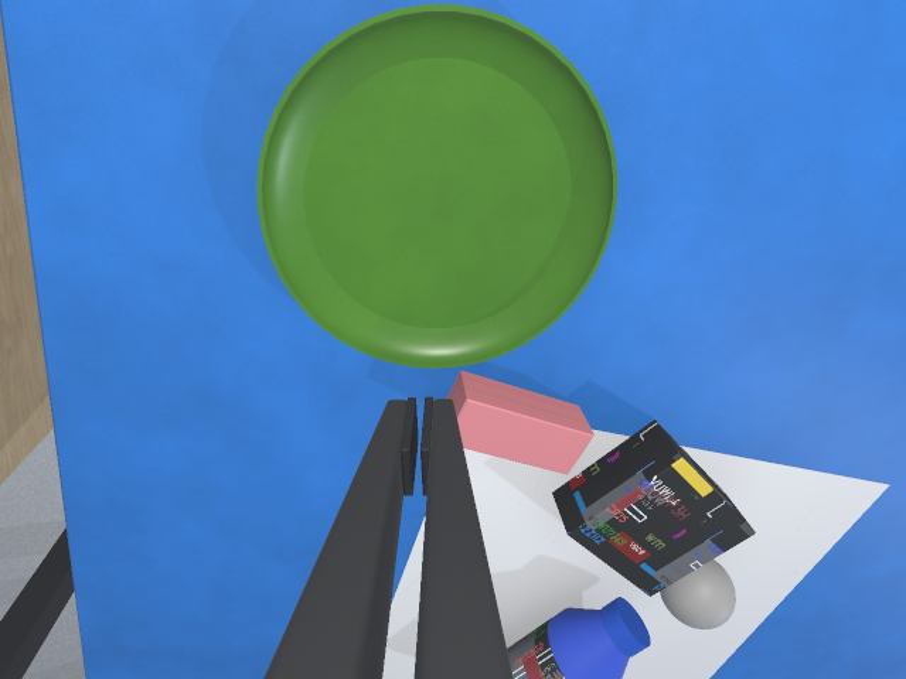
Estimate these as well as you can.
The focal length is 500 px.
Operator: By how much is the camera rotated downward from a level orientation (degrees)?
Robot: 60
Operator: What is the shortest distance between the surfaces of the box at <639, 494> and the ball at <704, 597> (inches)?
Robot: 0.5
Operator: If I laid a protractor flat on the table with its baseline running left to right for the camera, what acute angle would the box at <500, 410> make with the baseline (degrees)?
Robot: 23
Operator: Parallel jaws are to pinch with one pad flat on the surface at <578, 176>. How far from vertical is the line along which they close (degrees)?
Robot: 24
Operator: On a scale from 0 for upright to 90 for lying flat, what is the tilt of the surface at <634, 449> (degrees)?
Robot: 0
